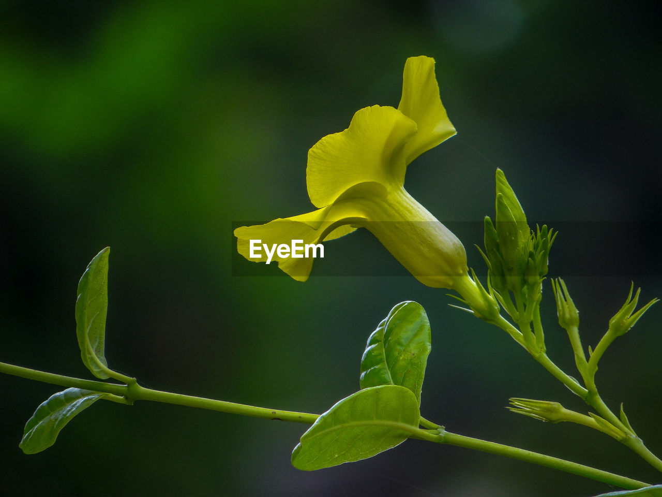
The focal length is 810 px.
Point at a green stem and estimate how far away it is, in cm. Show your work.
Location: (539, 459)
Edge pixels: (440, 435), (649, 485)
Apparent size = √((649 - 440)² + (485 - 435)²) = 215 px
Actual size ≈ 4.1 cm
Depth = focal length × actual size / apparent size = 810 × 4.1 / 215 = 15.4 cm
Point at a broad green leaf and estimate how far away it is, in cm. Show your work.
Location: (93, 314)
Edge pixels: (92, 373), (94, 256)
Apparent size = √((94 - 92)² + (373 - 256)²) = 117 px
Actual size ≈ 2.6 cm
Depth = focal length × actual size / apparent size = 810 × 2.6 / 117 = 18.0 cm
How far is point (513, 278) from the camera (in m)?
0.177
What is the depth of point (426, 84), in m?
0.189
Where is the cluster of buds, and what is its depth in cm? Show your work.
Location: (515, 253)
Edge pixels: (500, 169), (524, 321)
Apparent size = √((524 - 500)² + (321 - 169)²) = 154 px
Actual size ≈ 3.4 cm
Depth = focal length × actual size / apparent size = 810 × 3.4 / 154 = 17.9 cm
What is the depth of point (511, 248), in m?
0.176
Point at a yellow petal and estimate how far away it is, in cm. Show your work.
Location: (297, 231)
Edge pixels: (240, 252), (361, 217)
Apparent size = √((361 - 240)² + (252 - 217)²) = 126 px
Actual size ≈ 3.0 cm
Depth = focal length × actual size / apparent size = 810 × 3.0 / 126 = 19.3 cm
